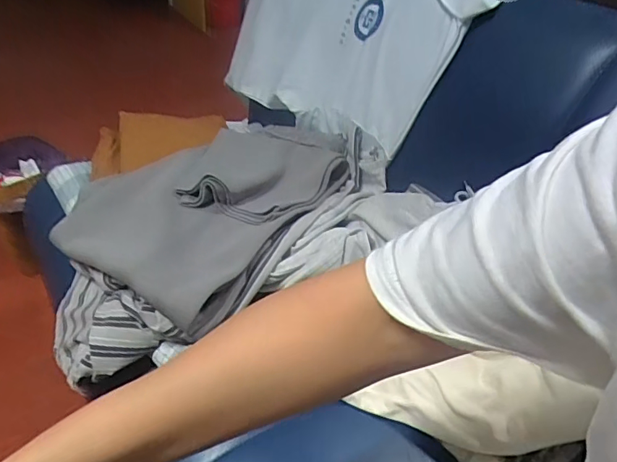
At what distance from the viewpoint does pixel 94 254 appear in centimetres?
63.2

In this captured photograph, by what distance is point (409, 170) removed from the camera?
0.764 m

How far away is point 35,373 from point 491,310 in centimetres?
121.8

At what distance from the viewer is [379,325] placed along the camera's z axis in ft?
0.928

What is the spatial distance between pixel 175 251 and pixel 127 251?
0.062 metres

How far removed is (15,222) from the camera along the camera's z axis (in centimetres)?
119.4

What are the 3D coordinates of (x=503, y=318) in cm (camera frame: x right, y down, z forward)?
(9.8, 4.4, 24.2)

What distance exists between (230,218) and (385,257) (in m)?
0.457

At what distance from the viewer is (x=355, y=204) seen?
70.7cm

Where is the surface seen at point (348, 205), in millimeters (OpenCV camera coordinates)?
(58, -38, 708)

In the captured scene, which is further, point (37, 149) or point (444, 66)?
point (37, 149)

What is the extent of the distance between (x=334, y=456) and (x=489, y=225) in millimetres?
376

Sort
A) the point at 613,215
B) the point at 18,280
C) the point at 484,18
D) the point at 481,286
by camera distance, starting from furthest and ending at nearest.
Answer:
the point at 18,280 → the point at 484,18 → the point at 481,286 → the point at 613,215

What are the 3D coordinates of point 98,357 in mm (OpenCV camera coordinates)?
(-249, 151, 573)

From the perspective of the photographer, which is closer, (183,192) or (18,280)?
(183,192)

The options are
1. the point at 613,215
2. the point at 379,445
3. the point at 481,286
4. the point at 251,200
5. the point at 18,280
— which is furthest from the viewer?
the point at 18,280

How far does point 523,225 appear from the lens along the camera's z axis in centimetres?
22.5

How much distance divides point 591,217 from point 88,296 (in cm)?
64.4

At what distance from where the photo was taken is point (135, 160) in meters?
1.005

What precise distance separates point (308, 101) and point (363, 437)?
0.640 metres

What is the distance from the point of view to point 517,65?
27.23 inches

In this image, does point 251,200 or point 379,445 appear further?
point 251,200

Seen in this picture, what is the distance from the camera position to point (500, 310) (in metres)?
0.239
